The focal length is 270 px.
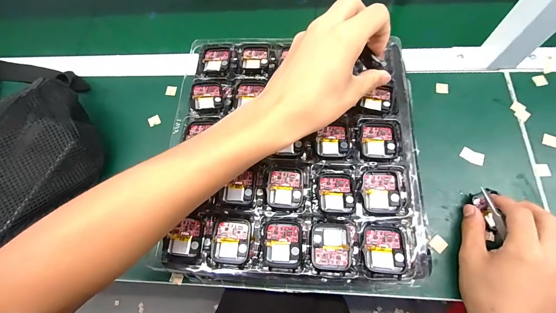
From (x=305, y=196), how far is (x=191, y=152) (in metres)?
0.13

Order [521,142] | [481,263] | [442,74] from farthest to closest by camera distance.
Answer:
[442,74], [521,142], [481,263]

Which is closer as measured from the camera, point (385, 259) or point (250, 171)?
point (385, 259)

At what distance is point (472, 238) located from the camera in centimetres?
29.4

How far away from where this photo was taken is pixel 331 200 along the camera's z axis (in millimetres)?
271

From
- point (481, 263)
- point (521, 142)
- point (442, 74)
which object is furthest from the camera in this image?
point (442, 74)

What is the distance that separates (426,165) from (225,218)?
270 millimetres

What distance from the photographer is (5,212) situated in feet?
0.94

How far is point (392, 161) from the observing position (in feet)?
0.94

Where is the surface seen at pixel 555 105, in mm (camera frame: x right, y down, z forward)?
(373, -68, 364)

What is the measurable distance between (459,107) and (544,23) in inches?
4.74

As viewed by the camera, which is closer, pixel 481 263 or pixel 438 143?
pixel 481 263

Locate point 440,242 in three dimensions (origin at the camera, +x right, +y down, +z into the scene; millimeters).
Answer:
(190, 100, 316)

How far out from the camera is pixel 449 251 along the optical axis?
312 mm

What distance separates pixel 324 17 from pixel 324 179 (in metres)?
0.15

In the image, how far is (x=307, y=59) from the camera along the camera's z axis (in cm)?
22.0

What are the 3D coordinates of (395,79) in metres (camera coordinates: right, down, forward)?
(0.138, -0.090, 0.318)

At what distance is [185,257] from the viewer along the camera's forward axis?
267mm

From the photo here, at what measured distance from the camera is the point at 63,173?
12.77 inches

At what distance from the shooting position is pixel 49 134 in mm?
321

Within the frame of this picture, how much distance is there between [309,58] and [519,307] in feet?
0.98

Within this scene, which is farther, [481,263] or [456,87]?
[456,87]

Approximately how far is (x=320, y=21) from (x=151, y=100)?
305mm
